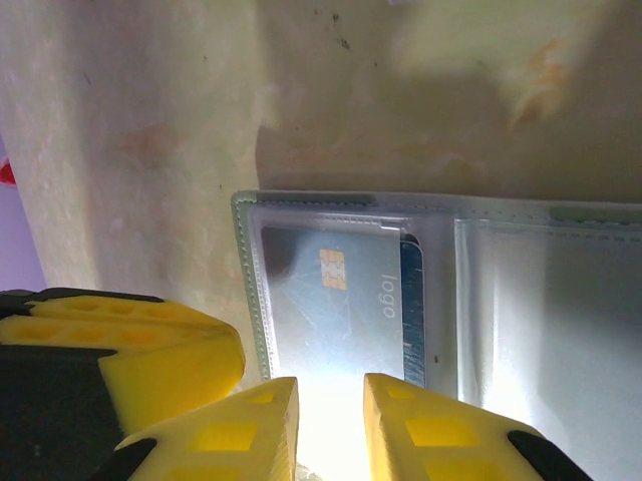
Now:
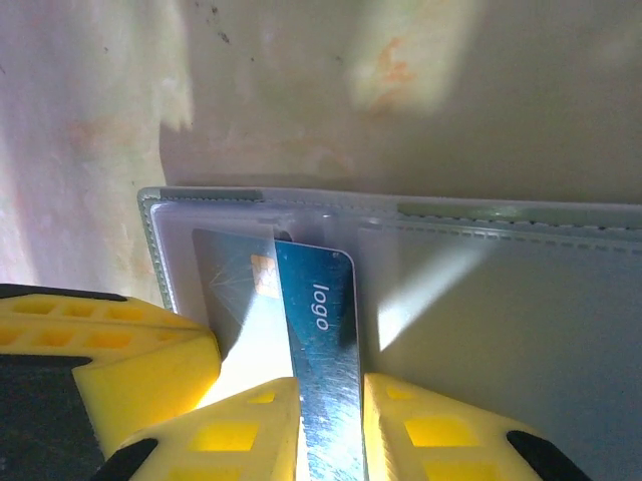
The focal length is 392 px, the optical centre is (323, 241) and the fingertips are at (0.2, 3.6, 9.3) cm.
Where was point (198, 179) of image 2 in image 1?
[298, 183]
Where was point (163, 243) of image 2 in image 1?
[254, 245]
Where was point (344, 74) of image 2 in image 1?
[485, 78]
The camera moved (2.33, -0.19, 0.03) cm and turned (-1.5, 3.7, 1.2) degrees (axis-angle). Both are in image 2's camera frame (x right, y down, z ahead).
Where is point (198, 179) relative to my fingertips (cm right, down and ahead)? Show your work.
Same point in image 1: (298, 183)
Lens distortion: small
Without the rotation = (298, 183) rotated by (1.5, -3.7, -1.2) degrees = (271, 173)
Parallax in x = 271 − 198 = 73 px
Pixels from centre = 271 − 323 = -52 px
Depth = (focal length × move right − pixels from centre × move ahead) / parallax = (392 × 2.33 − (-52) × 0.03) / 73 = (913.36 − (-1.56)) / 73 = 914.92 / 73 = 12.5 cm
Right of the camera = (x − centre x) × depth / focal length = (198 − 323) × 12.5 / 392 = -4.0 cm
Down from the camera = (y − centre y) × depth / focal length = (179 − 241) × 12.5 / 392 = -2.0 cm
From the fingertips = (right, down, depth) − fingertips = (-4.0, -2.0, 12.5) − (0.2, 3.6, 9.3) = (-4.2, -5.6, 3.2) cm
Between the fingers? no
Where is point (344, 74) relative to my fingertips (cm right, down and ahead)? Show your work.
Same point in image 1: (485, 78)
Lens distortion: small
Without the rotation = (485, 78) rotated by (1.5, -3.7, -1.2) degrees = (454, 67)
Parallax in x = 454 − 344 = 110 px
Pixels from centre = 454 − 323 = 131 px
Depth = (focal length × move right − pixels from centre × move ahead) / parallax = (392 × 2.33 − 131 × 0.03) / 110 = (913.36 − 3.93) / 110 = 909.43 / 110 = 8.3 cm
Right of the camera = (x − centre x) × depth / focal length = (344 − 323) × 8.3 / 392 = 0.4 cm
Down from the camera = (y − centre y) × depth / focal length = (74 − 241) × 8.3 / 392 = -3.5 cm
From the fingertips = (right, down, depth) − fingertips = (0.4, -3.5, 8.3) − (0.2, 3.6, 9.3) = (0.2, -7.1, -1.0) cm
Between the fingers? no
